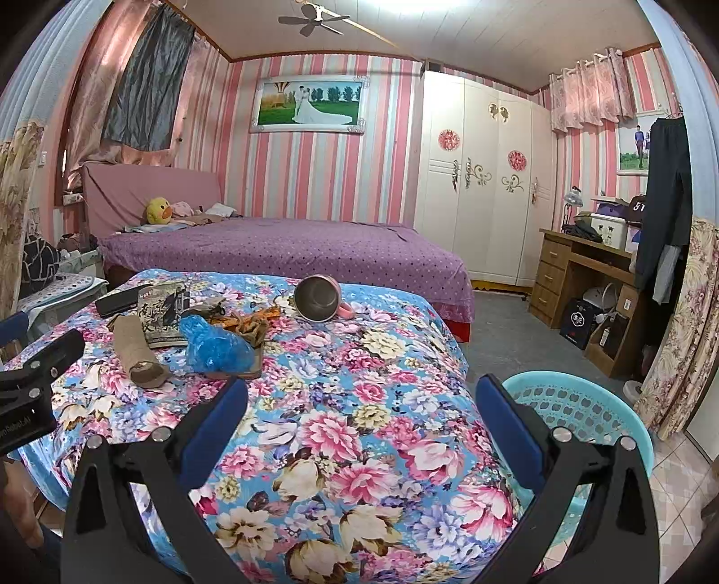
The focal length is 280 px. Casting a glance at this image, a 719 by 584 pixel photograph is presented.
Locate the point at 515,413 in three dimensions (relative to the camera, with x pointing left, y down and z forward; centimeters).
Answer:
(-5.2, 4.0, 7.6)

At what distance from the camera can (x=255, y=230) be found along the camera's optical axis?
5.515 ft

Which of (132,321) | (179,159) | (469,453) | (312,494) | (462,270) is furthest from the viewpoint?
(179,159)

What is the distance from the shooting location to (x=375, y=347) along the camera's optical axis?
1.266 ft

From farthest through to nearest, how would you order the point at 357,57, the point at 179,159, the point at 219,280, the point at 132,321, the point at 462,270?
the point at 357,57
the point at 179,159
the point at 462,270
the point at 219,280
the point at 132,321

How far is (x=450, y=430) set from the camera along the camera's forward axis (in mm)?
239

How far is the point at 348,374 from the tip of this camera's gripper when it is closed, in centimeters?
21.2

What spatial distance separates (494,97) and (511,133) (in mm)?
419

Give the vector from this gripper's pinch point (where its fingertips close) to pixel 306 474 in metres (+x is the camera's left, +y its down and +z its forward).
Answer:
(0.045, 0.110, 0.059)

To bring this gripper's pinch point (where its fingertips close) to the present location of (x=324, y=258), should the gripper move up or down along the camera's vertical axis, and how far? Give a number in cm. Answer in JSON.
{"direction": "up", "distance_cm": 18.8}

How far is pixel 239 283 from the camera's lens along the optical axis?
569 millimetres

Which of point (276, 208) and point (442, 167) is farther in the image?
point (276, 208)

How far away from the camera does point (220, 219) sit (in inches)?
92.80

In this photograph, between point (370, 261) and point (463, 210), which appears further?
point (463, 210)

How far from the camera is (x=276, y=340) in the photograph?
15.17 inches

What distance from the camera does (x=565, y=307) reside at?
1.713 metres

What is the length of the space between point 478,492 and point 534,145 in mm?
3155

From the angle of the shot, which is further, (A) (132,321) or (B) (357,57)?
(B) (357,57)

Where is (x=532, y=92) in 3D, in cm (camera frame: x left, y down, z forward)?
(-225.0, -263.8, 233.9)

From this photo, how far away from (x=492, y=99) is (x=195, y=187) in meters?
3.159

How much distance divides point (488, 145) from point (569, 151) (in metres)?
0.984

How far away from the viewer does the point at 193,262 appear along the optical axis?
3.736 ft

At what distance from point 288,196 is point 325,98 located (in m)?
1.256

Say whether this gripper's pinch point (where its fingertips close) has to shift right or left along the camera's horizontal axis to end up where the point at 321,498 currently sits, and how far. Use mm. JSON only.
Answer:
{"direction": "left", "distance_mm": 30}

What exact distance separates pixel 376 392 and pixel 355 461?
0.093m

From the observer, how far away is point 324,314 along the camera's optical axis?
0.471 m

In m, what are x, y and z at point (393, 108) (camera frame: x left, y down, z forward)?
(-0.382, -2.107, 2.600)
